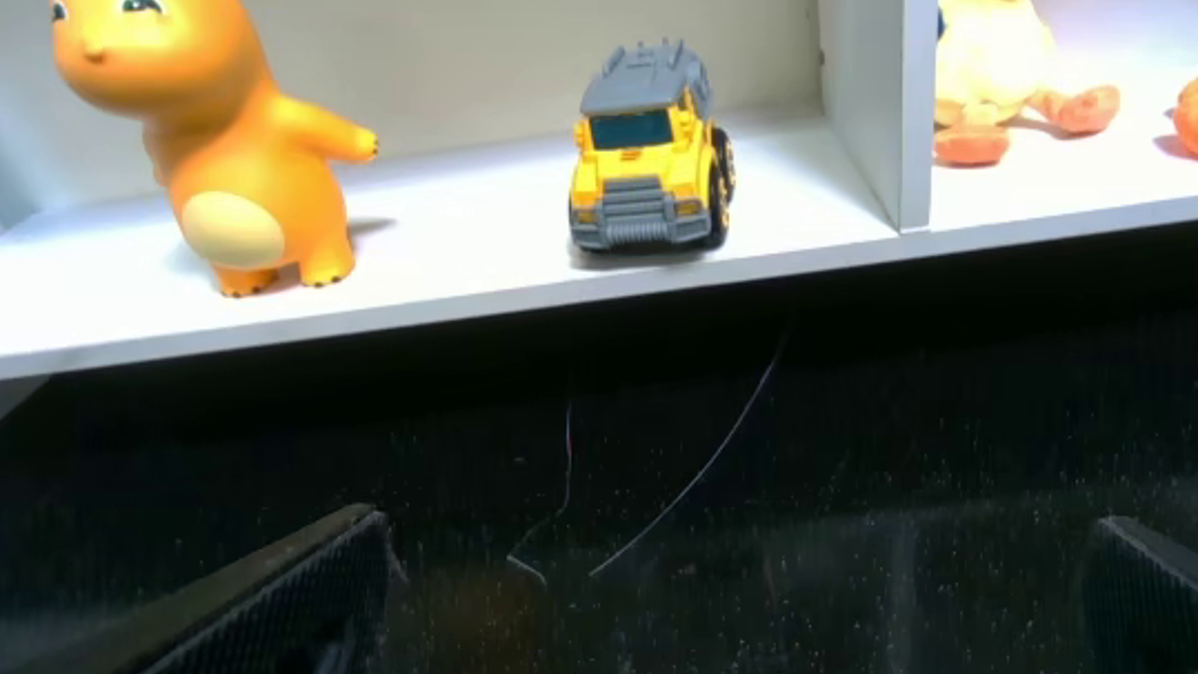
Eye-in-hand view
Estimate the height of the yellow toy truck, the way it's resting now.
7.0 cm
